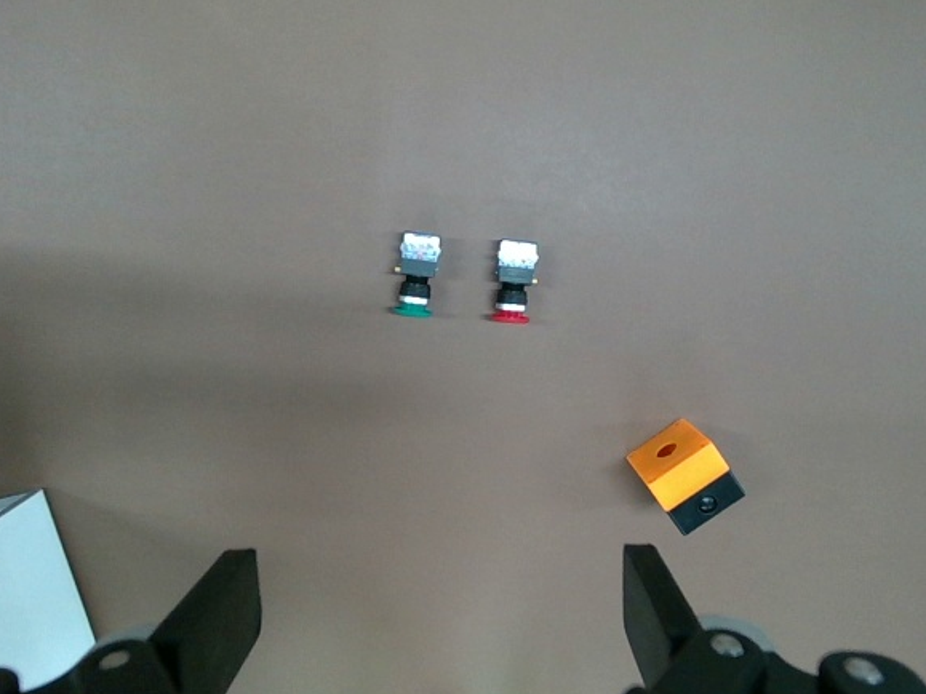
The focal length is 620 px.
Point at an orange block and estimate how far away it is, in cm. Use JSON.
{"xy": [678, 461], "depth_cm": 57.7}
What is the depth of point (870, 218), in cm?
61.0
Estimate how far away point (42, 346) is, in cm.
59.2
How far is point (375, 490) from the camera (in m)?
0.64
